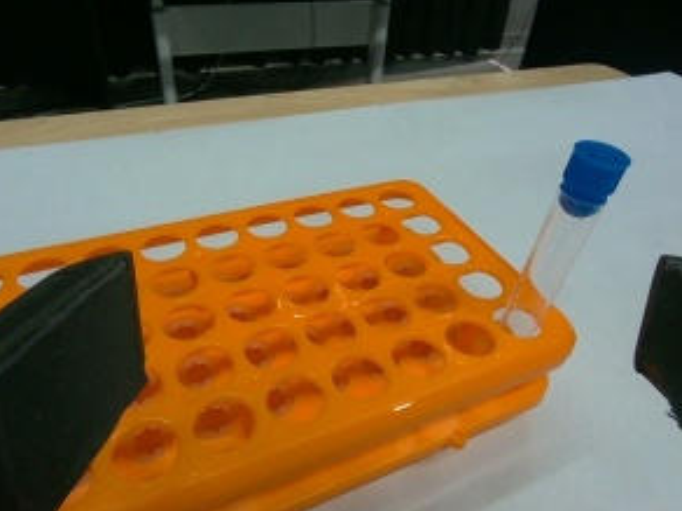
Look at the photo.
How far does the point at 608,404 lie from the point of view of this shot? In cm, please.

22.4cm

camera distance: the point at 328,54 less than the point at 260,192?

No

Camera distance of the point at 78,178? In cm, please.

33.3cm

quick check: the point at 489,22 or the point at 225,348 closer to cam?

The point at 225,348

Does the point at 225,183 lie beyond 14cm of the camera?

Yes

